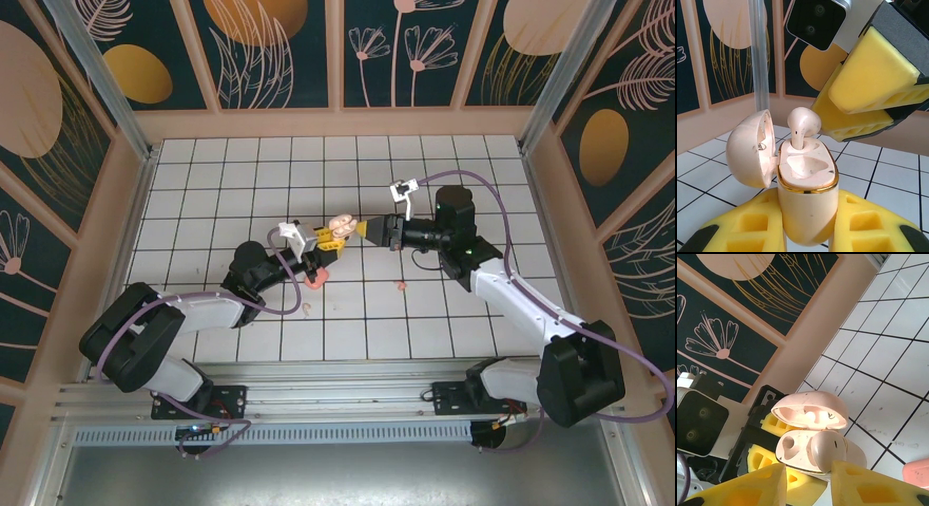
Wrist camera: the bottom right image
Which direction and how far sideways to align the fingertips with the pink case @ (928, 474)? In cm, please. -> right by 15.5 centimeters
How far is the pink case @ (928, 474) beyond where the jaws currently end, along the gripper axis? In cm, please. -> about 13.4 centimeters
